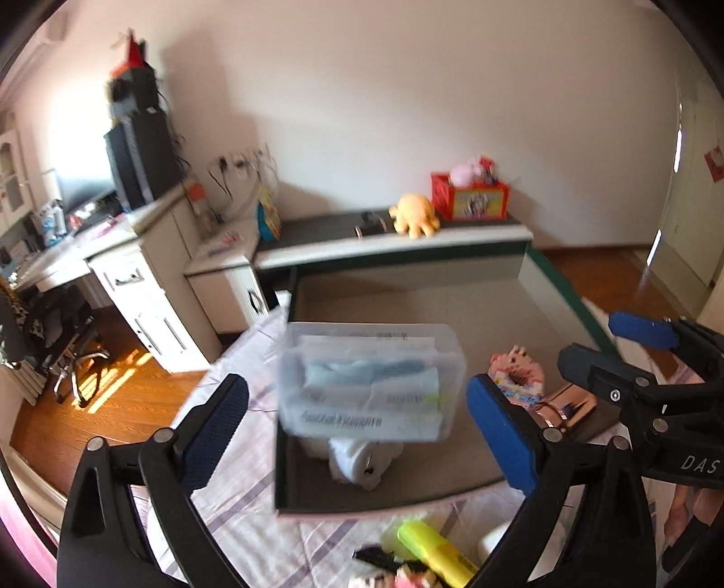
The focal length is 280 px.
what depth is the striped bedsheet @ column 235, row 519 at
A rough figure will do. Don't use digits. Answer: Fourteen centimetres
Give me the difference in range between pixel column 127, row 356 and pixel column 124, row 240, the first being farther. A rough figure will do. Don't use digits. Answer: Fifty-two centimetres
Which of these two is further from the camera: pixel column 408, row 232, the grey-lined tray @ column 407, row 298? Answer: Pixel column 408, row 232
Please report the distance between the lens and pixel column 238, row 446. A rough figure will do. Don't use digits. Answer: Nineteen centimetres
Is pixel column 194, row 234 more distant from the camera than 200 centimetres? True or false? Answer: False
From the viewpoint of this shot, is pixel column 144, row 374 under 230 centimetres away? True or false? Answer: True
